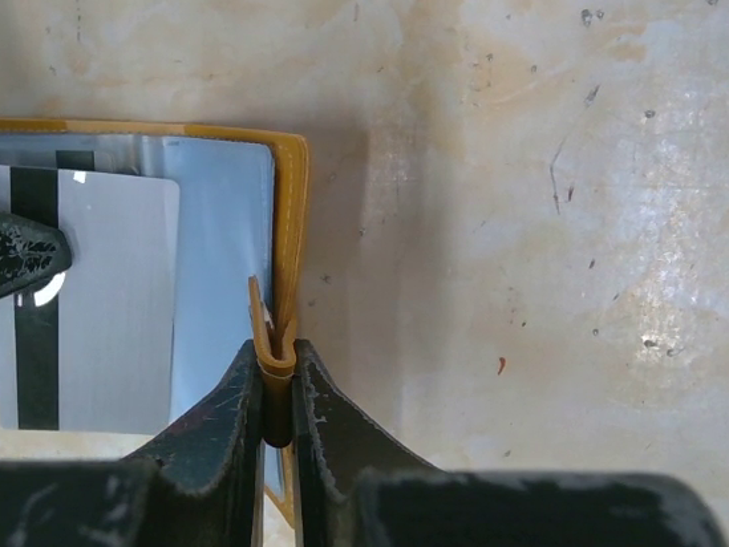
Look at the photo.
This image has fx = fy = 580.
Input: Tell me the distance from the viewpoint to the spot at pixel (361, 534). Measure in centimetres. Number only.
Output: 3.2
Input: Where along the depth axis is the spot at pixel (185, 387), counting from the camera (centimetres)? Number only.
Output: 17.8
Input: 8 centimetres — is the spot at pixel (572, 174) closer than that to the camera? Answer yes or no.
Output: no
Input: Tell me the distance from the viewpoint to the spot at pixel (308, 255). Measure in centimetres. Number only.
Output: 16.8
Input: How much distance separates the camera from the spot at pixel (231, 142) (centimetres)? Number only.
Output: 15.2
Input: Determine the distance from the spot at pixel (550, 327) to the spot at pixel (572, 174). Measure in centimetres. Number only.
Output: 4.0
